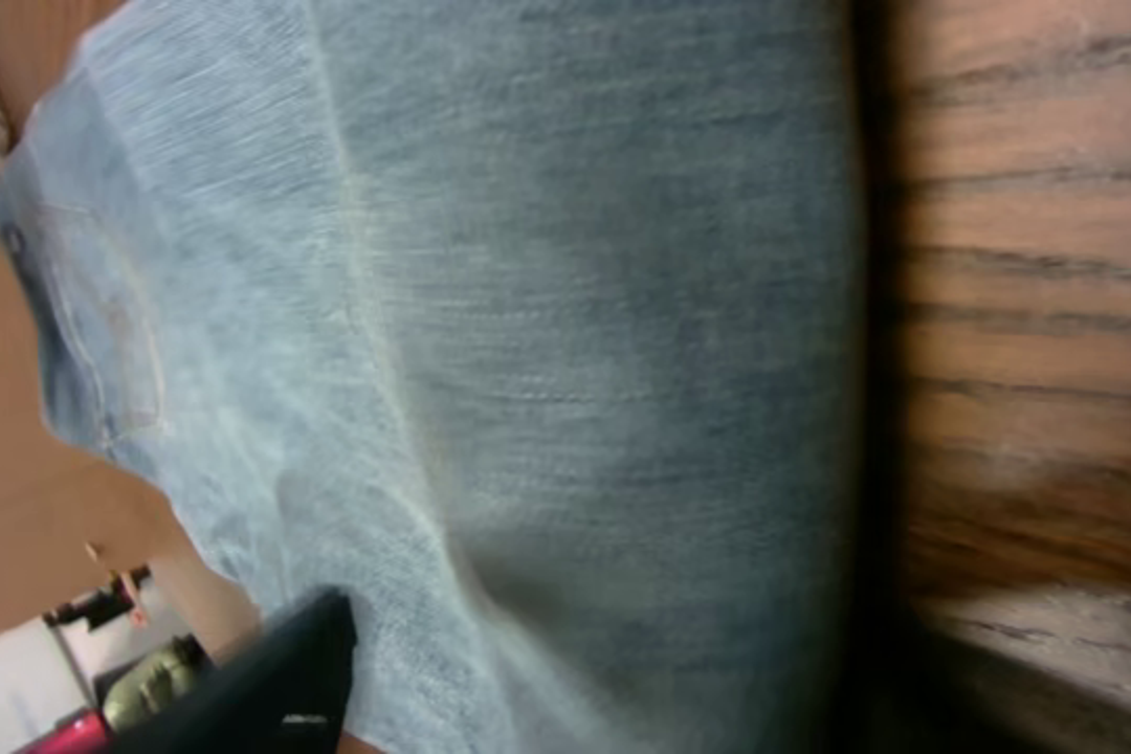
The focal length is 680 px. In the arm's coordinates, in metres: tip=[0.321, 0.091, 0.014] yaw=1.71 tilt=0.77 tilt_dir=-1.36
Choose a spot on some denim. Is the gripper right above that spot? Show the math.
Denim: pixel (432, 239)
Where the gripper would land: (566, 623)
Gap right in the picture ≈ -0.024 m
Gap up in the picture ≈ 0.049 m
Picture right, in the arm's axes = (cos(yaw), sin(yaw)) = (cos(1.71), sin(1.71)) = (-0.139, 0.990)
Picture up, in the arm's axes = (-sin(yaw), cos(yaw)) = (-0.990, -0.139)
Move = gap right · picture right + gap up · picture up = -0.024 · (-0.139, 0.990) + 0.049 · (-0.990, -0.139) = (-0.045, -0.031) m
New position = tip + move = (0.321, 0.091) + (-0.045, -0.031) = (0.276, 0.060) m
Distance to move = √((-0.045)² + (-0.031)²) = 0.055 m
Lined up (within 0.02 m)? 0.055 ≥ 0.02, so no
